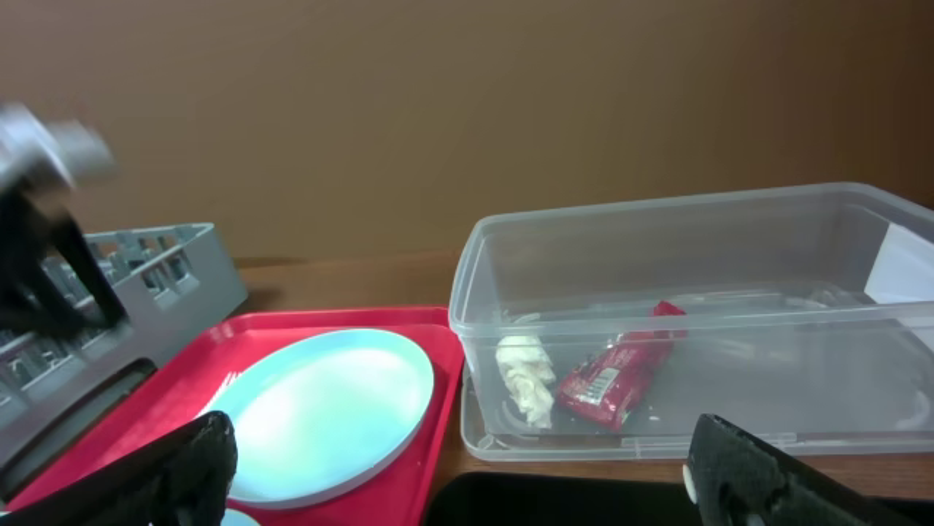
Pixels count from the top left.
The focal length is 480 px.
- Measure how far the red snack wrapper located at 601,392 is from the gripper's fingertips. Report lengths in centimetres.
- The gap from the gripper tips to the red snack wrapper located at 601,392 is around 21.6 centimeters.
- Tool tip moves 50 centimeters along its heading. Still short of the plate located at 326,406 afterwards?
- No.
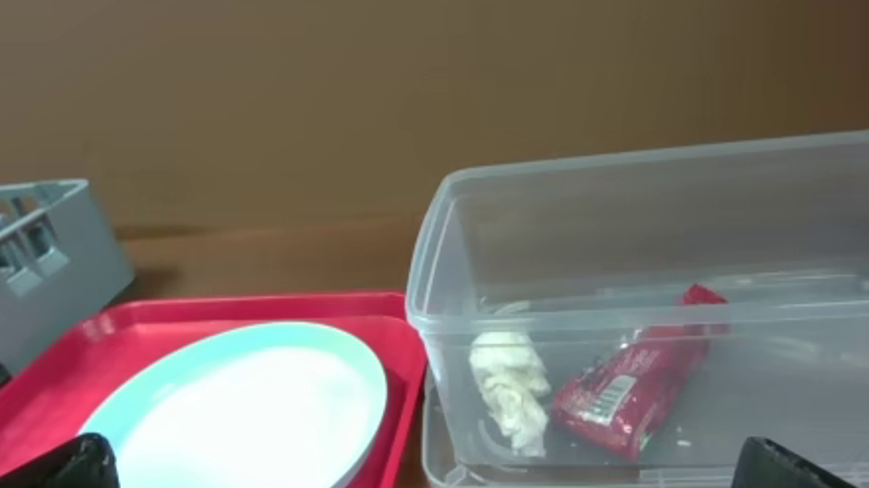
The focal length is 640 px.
- Measure how far the red snack wrapper located at 613,404 is from the gripper's fingertips. Report lengths in centimetres.
- The gap from the gripper tips to the red snack wrapper located at 613,404 is around 21.4 centimeters.
- Tool tip moves 9.4 centimeters along its heading. Still short of the plate located at 239,427 afterwards?
- Yes.
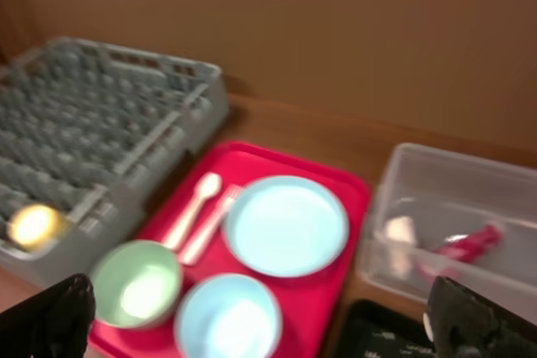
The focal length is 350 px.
- Measure how far the bowl located at 228,319 is from the gripper's fingertips. Report lengths in centimetres.
- The gap from the gripper tips to the bowl located at 228,319 is around 38.6 centimeters.
